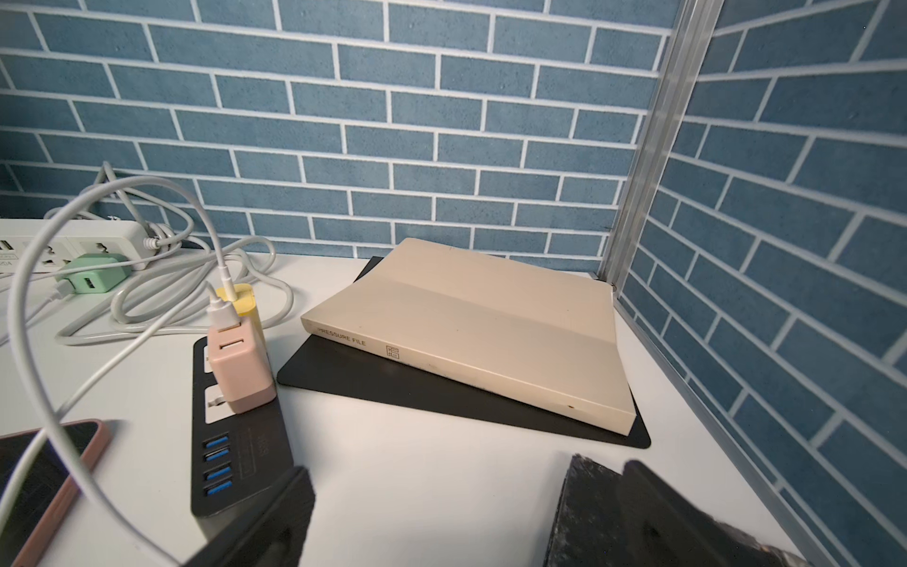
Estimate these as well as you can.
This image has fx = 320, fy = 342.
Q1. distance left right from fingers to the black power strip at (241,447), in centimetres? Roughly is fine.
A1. Left by 13cm

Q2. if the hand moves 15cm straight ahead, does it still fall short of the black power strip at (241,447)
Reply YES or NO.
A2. NO

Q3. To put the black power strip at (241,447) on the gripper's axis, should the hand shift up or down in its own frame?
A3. Down

